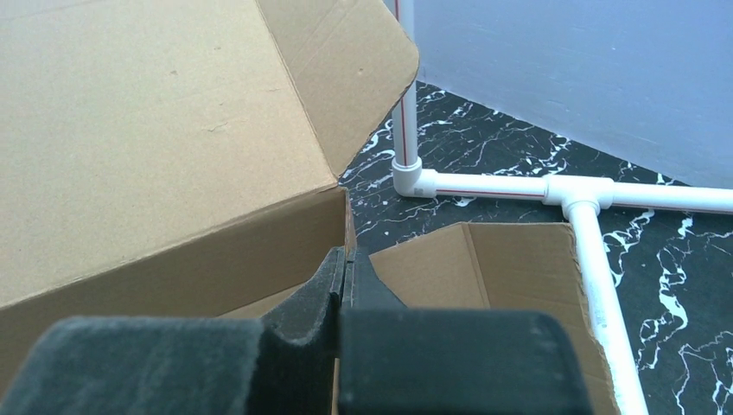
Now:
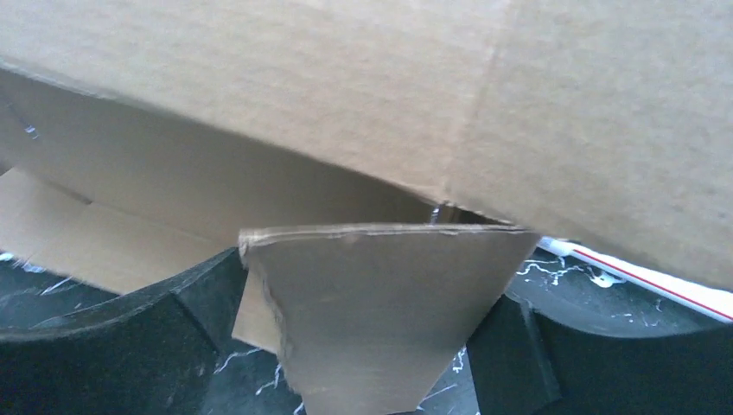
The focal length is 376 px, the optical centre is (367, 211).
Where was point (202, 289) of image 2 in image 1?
on the gripper
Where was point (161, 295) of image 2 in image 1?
on the gripper
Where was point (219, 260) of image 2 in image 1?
on the gripper
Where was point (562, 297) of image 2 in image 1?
[439, 220]
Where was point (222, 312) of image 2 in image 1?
on the gripper
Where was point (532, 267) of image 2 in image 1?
[419, 210]
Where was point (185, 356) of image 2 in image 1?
on the gripper
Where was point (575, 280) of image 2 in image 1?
[446, 208]
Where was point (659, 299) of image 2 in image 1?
[496, 201]
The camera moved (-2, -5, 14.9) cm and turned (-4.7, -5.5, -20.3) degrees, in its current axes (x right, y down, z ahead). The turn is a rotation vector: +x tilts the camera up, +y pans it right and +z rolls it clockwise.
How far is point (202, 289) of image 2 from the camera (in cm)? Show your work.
Same point in image 1: it moves with the camera, so can't triangulate
Depth by eye ≈ 10.9 cm
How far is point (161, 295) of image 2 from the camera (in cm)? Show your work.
Same point in image 1: it moves with the camera, so can't triangulate
Depth by eye ≈ 9.2 cm
